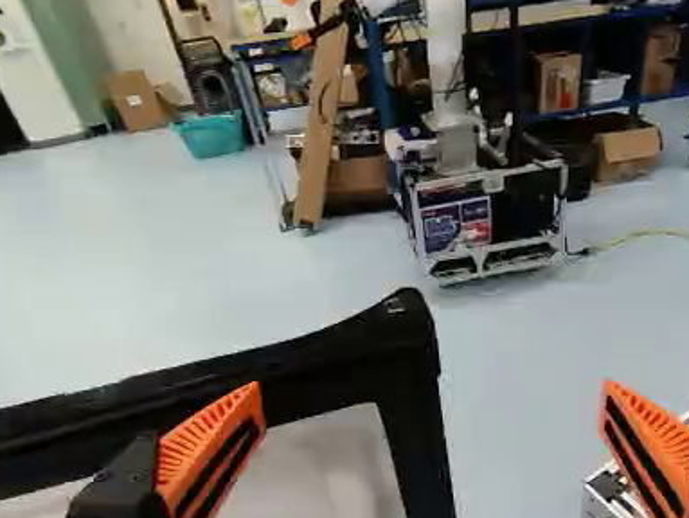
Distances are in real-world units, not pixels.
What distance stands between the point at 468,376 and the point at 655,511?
45.83 inches

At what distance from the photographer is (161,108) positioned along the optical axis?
6.079 meters

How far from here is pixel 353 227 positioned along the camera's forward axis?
2355mm

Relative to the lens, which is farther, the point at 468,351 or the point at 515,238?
the point at 515,238

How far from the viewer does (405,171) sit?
1.560m

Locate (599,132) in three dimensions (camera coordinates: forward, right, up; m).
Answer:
(2.191, 1.385, 0.699)

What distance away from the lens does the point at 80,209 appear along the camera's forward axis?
138.72 inches

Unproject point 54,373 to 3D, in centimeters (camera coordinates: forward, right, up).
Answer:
(170.7, -100.7, -41.4)

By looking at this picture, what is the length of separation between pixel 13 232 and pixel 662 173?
4081 mm

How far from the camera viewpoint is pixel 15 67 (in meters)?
5.789

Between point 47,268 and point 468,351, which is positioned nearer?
point 468,351

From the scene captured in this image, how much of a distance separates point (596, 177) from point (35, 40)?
6196mm

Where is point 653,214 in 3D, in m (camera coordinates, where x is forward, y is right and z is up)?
(1.798, 1.435, 0.215)

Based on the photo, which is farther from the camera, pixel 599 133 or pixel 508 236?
pixel 599 133

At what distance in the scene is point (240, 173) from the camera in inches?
143.98

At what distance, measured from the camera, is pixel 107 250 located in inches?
106.40

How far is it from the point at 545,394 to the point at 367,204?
162.0 centimetres

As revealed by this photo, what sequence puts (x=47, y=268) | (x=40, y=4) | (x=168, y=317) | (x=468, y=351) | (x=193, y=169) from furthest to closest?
(x=40, y=4), (x=193, y=169), (x=47, y=268), (x=168, y=317), (x=468, y=351)

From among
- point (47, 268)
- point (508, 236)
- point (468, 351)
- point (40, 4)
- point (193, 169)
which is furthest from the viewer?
point (40, 4)

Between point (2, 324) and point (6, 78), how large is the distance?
16.235ft

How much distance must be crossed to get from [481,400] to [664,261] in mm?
1017

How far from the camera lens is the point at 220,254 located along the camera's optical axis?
2.369 m

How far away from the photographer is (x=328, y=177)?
2.376m
